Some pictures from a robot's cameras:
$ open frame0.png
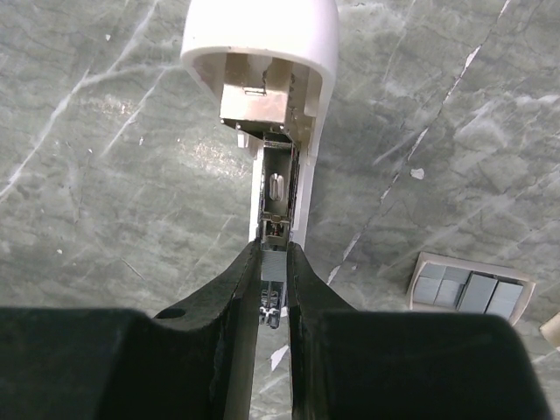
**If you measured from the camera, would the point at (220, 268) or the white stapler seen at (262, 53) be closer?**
The white stapler seen at (262, 53)

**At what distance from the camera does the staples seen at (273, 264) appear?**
0.153 m

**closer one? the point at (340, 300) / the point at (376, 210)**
The point at (340, 300)

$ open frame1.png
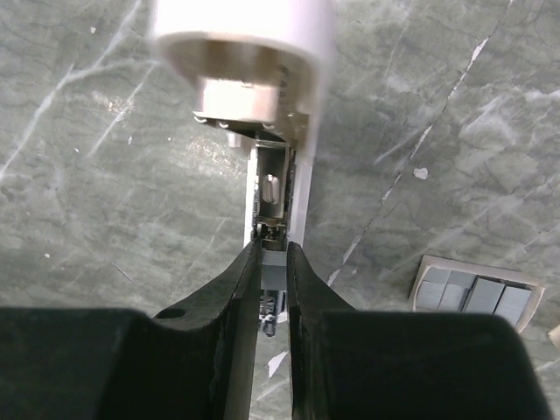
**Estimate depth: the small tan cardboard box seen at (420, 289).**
0.177 m

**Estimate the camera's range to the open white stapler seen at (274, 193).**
0.138 m

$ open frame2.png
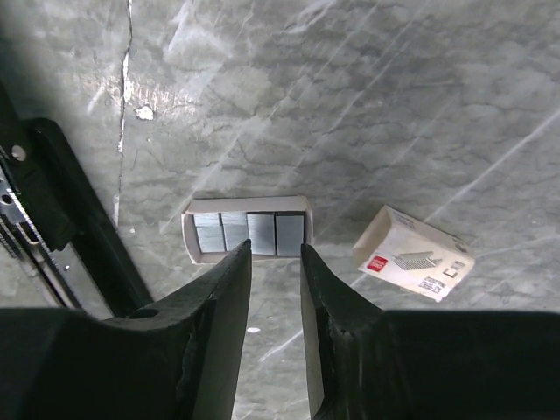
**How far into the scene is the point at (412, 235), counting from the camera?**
0.163 m

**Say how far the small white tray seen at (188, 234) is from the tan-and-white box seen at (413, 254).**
0.110 m

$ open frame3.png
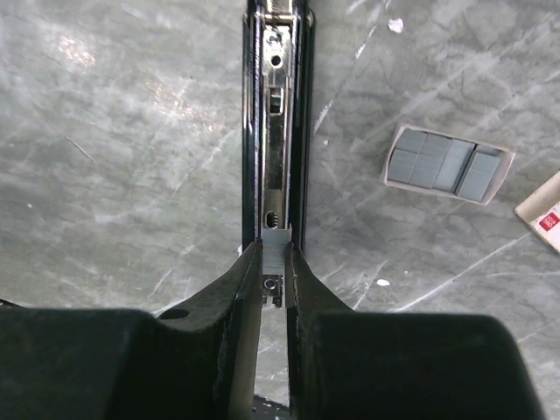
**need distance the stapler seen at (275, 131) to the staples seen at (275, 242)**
0.052 m

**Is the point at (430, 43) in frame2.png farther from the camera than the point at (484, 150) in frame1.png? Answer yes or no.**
No

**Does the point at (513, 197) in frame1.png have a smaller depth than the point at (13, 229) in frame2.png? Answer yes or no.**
No

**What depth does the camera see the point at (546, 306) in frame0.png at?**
0.192 m

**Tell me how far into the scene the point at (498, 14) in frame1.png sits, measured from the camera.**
0.140 m

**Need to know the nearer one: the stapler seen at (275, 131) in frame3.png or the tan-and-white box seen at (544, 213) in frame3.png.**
The stapler

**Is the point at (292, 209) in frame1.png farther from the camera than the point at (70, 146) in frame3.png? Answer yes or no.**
No

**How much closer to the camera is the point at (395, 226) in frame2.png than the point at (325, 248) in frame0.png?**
0.030 m

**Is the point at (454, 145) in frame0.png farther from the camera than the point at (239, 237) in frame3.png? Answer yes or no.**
No

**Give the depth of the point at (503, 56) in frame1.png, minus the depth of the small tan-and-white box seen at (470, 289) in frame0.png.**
-0.035 m

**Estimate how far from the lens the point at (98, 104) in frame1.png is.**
0.165 m

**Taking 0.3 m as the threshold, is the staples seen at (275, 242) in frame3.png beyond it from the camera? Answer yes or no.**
No

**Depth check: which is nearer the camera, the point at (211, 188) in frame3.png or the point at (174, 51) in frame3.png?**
The point at (174, 51) in frame3.png

